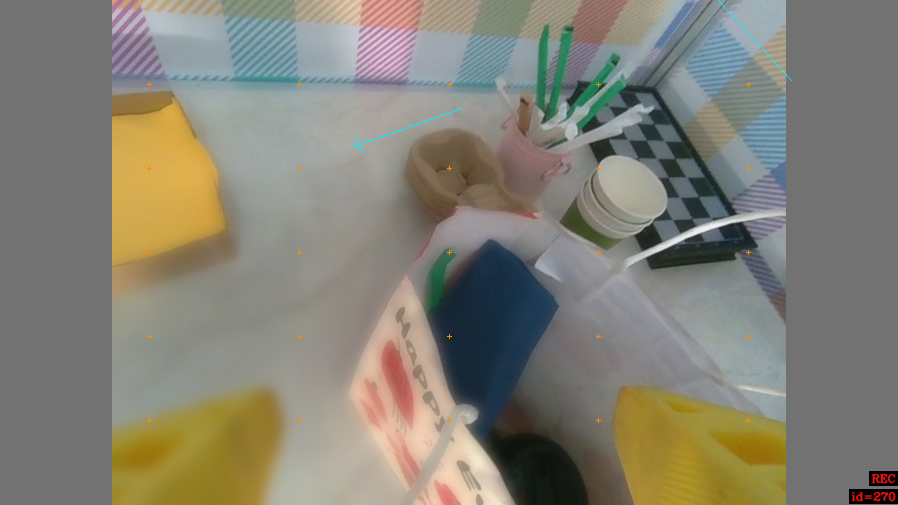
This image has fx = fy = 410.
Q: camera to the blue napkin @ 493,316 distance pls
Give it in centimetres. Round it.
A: 28
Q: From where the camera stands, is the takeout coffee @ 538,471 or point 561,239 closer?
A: point 561,239
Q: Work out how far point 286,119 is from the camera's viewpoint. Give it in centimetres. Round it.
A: 57
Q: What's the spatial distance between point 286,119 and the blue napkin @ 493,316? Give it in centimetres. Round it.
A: 45
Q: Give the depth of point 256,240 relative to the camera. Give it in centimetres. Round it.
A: 47
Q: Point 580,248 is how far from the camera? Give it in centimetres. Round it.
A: 26
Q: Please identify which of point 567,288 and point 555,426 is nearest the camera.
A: point 567,288
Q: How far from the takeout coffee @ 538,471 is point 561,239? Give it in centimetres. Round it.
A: 17
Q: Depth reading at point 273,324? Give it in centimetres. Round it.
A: 43
